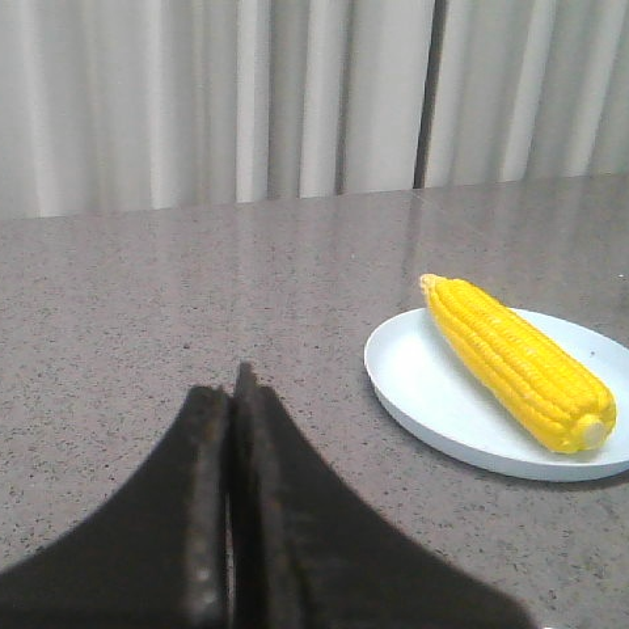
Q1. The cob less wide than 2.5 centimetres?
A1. No.

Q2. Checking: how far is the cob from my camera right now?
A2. 35.1 centimetres.

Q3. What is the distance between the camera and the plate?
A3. 42.7 centimetres.

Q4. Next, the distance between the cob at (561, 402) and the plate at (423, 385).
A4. 9.2 centimetres.

